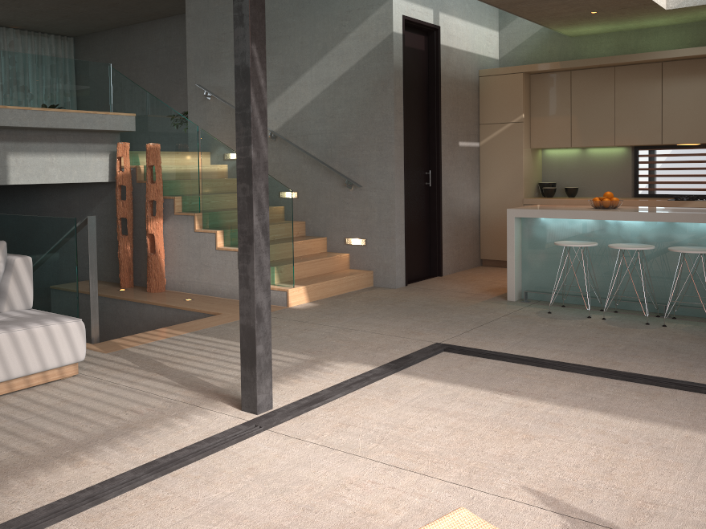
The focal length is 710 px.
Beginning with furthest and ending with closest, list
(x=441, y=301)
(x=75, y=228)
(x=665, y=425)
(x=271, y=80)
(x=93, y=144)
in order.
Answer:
1. (x=271, y=80)
2. (x=93, y=144)
3. (x=441, y=301)
4. (x=75, y=228)
5. (x=665, y=425)

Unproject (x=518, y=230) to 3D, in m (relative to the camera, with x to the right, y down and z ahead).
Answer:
(1.62, -0.33, 6.96)

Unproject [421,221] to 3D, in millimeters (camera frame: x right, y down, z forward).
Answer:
(806, -505, 8391)

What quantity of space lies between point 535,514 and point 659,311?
409 centimetres

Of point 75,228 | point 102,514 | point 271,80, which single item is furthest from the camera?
point 271,80

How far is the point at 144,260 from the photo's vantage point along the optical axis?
8056 mm

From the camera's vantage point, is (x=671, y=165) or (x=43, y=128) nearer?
(x=43, y=128)

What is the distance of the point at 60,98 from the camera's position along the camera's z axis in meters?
7.35

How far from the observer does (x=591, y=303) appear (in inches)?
264

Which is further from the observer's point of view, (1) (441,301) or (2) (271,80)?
(2) (271,80)

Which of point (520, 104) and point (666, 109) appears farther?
point (520, 104)

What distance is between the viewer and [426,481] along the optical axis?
10.3 feet

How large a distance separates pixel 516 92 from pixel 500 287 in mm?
2663

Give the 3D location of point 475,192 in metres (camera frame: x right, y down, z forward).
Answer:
(1.59, -0.94, 9.19)

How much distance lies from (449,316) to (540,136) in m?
3.67

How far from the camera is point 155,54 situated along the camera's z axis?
44.9 ft

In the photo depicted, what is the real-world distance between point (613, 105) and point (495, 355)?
4674mm

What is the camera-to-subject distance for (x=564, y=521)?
279 centimetres

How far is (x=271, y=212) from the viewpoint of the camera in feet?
22.8

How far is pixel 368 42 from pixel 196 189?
246 centimetres

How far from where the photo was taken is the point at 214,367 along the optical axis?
15.8 ft

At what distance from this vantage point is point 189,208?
764 centimetres

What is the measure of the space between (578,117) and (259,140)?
5.98m
